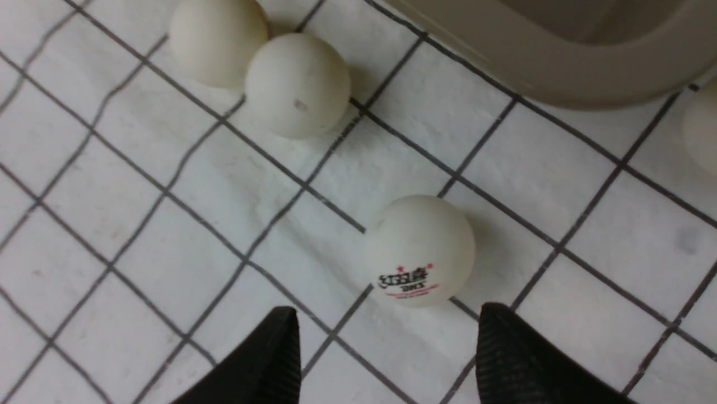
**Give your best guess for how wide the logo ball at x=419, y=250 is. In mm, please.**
The logo ball at x=419, y=250: about 39 millimetres.

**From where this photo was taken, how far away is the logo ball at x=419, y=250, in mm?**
165 millimetres, roughly.

